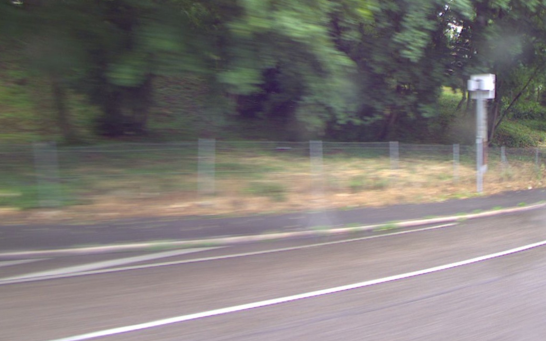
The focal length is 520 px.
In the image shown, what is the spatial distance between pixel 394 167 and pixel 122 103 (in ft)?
24.1

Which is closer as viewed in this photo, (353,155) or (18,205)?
(18,205)

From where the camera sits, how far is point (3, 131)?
14.9 metres

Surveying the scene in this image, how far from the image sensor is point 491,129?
2228cm

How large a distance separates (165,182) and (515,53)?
12.9m

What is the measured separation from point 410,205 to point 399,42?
191 inches

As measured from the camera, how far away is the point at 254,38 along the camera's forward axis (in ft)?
37.3

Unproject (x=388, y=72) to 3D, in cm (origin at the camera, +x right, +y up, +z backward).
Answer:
(402, 326, -1765)

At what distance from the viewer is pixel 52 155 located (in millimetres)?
12090

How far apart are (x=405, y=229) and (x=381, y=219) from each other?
575 millimetres

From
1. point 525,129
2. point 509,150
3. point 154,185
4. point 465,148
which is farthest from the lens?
point 525,129

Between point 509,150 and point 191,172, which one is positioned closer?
point 191,172

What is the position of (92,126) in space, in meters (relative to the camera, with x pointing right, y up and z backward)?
(-4.84, 1.15, -14.44)

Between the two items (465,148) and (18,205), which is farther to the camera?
(465,148)

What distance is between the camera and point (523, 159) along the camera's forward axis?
18.2m

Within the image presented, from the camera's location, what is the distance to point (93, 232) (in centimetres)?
829

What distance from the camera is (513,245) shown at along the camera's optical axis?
25.6 ft

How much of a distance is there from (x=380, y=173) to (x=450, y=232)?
404cm

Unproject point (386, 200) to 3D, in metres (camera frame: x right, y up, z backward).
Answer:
(2.58, -0.66, -11.69)

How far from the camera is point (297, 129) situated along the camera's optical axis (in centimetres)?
1621

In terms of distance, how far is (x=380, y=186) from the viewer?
12.2 m

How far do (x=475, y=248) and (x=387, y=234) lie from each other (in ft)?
5.59

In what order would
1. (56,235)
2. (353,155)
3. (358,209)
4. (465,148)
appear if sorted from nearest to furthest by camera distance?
(56,235) → (358,209) → (353,155) → (465,148)
